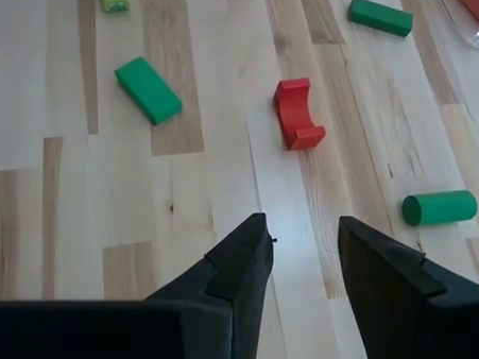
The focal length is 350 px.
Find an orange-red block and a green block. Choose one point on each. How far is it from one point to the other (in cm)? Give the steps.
Orange-red block: pixel (303, 135), depth ≈ 30.7 cm
Green block: pixel (147, 88), depth ≈ 30.9 cm
Difference across the image ≈ 14.6 cm
Depth difference = 30.9 - 30.7 = 0.2 cm
Total distance = √(difference across the image² + depth difference²) = √(14.6² + 0.2²) = 14.6 cm
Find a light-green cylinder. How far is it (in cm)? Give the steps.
Location: (447, 206)
Opposite edges: (402, 212), (476, 204)
Apparent size = √((476 - 402)² + (212 - 204)²) = 74 px
True size ≈ 6.7 cm
Distance = focal length × true size / apparent size = 350 × 6.7 / 74 = 31.7 cm
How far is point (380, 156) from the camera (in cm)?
35.0
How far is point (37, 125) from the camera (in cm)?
29.2
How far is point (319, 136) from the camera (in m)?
0.315
